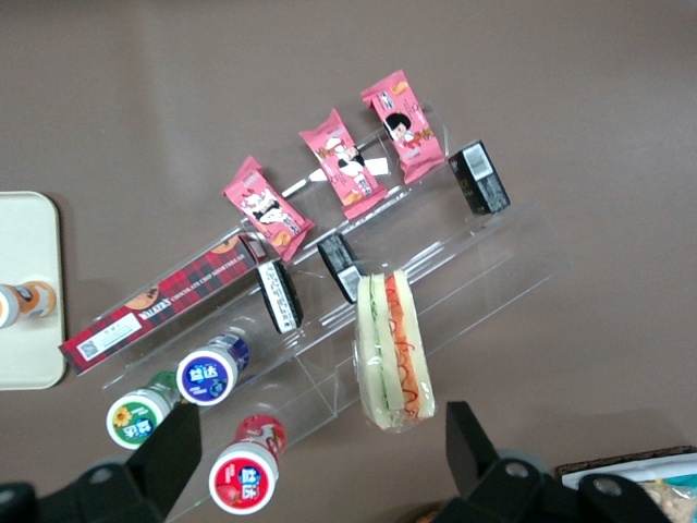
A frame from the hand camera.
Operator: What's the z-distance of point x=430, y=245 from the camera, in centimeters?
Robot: 56.8
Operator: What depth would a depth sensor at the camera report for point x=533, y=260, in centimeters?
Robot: 57.1
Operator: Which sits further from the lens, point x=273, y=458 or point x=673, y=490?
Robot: point x=673, y=490
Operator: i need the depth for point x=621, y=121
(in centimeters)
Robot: 56.3
